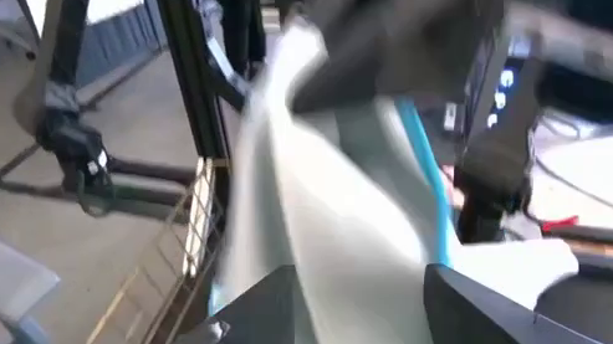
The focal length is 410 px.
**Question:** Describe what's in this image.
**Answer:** A blurry wrist-camera view of a white cloth-like item with blue edging hanging in front of dark robot hardware, with a wire basket or rack and a grey floor on the left.

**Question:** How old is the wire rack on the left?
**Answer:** Can't tell its age from a photo.

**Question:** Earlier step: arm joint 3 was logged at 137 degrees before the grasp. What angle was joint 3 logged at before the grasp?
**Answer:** Joint 3 was logged at 137 degrees.

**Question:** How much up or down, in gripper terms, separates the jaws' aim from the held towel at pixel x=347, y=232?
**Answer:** up: 1.0 cm

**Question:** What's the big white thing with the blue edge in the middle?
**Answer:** It looks like a piece of cloth, maybe a towel.

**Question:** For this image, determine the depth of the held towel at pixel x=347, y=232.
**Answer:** 11.6 cm

